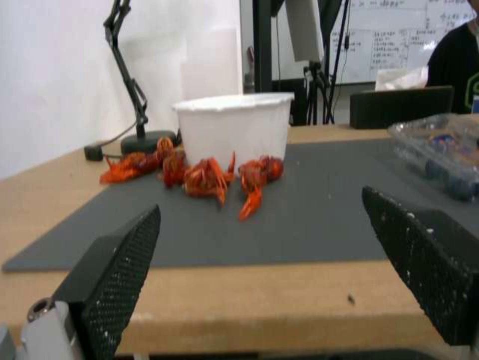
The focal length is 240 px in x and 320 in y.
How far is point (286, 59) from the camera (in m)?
2.581
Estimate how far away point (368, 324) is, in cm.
16.1
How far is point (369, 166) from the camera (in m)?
0.407
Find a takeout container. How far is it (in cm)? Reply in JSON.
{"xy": [247, 125], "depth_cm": 36.2}
